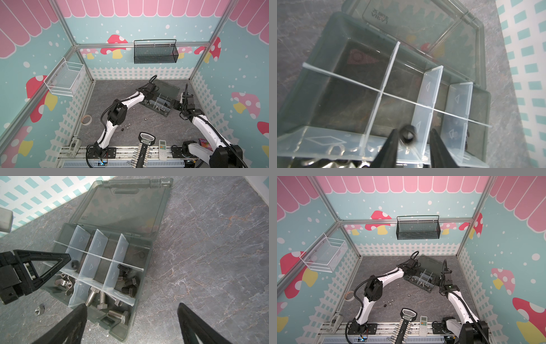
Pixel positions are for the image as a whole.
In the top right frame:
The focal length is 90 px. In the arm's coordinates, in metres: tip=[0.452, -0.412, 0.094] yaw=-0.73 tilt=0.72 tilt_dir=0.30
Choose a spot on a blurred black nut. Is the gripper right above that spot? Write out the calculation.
Blurred black nut: at (407, 135)
Where the gripper would land: (394, 118)
Offset right in the picture ≈ 0.017 m
Offset up in the picture ≈ -0.021 m
Picture right, in the arm's axes = (cos(yaw), sin(yaw)) = (cos(-0.73), sin(-0.73)) = (0.745, -0.667)
Picture up, in the arm's axes = (-sin(yaw), cos(yaw)) = (0.667, 0.745)
Move = offset right × picture right + offset up × picture up = 0.017 × (0.745, -0.667) + (-0.021) × (0.667, 0.745) = (-0.001, -0.027) m
Target = tip + move = (0.452, -0.412) + (-0.001, -0.027) = (0.451, -0.439) m
Length of the move = √((-0.001)² + (-0.027)²) = 0.027 m
Lined up (within 0.02 m)? 0.027 ≥ 0.02, so no
